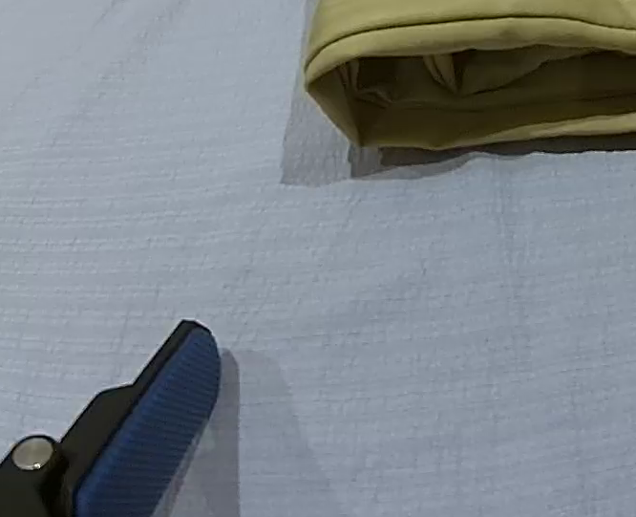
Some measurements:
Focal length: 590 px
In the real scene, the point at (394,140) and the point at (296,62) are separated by 50 millimetres, point to point.
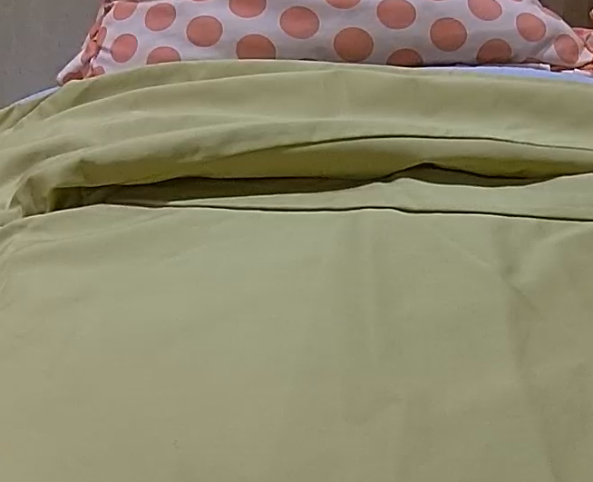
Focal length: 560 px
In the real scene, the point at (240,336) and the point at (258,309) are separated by 12 millimetres, point to point.
